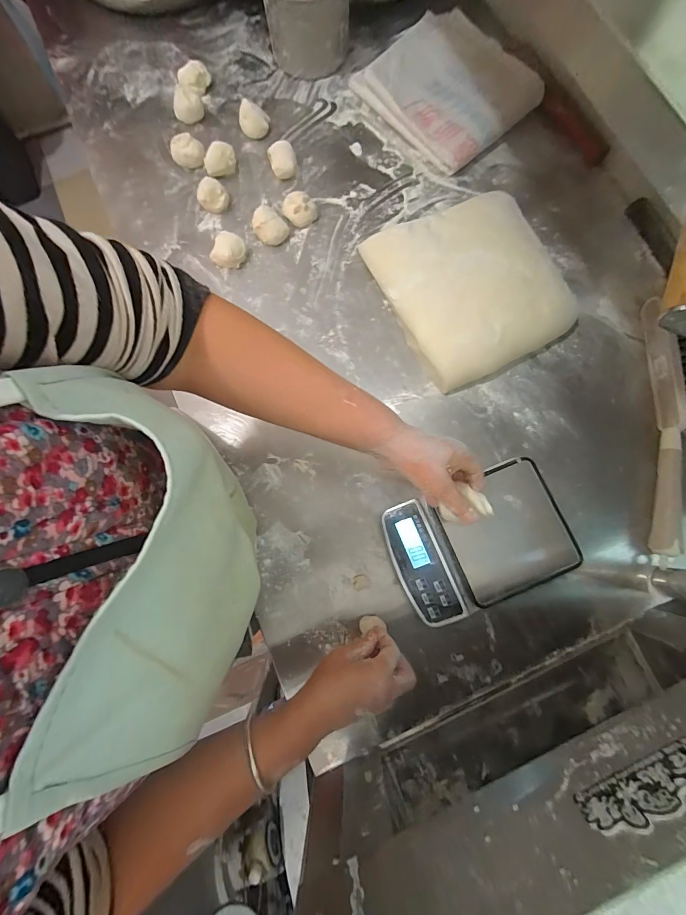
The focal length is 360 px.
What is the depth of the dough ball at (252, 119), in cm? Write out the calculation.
Endpoints: (253, 102), (253, 140)
True size ≈ 6.5 cm
Size in the image = 140 - 102 = 38 px
Distance = focal length * true size / size in the image = 360 * 6.5 / 38 = 61.6 cm
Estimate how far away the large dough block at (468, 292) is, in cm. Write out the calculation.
Endpoints: (432, 214), (515, 362)
True size ≈ 24.9 cm
Size in the image = sqrt((515 - 432)^2 + (362 - 214)^2) = 170 px
Distance = focal length * true size / size in the image = 360 * 24.9 / 170 = 52.7 cm
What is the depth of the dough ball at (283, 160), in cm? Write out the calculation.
Endpoints: (282, 139), (282, 181)
True size ≈ 6.7 cm
Size in the image = 181 - 139 = 42 px
Distance = focal length * true size / size in the image = 360 * 6.7 / 42 = 57.4 cm
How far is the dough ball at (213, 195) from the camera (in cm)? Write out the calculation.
Endpoints: (212, 177), (212, 213)
True size ≈ 5.8 cm
Size in the image = 213 - 177 = 36 px
Distance = focal length * true size / size in the image = 360 * 5.8 / 36 = 58.0 cm
